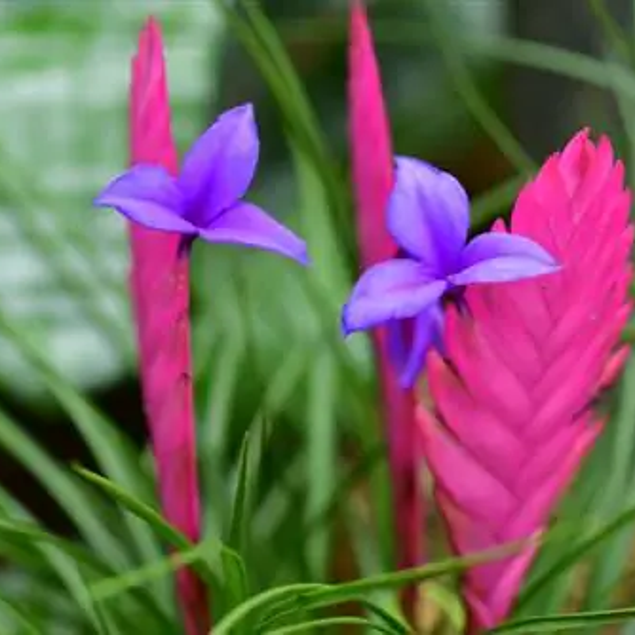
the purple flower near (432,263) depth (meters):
0.440
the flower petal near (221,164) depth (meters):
0.447
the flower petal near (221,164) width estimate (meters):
0.014
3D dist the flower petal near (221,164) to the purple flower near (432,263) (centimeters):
4.8
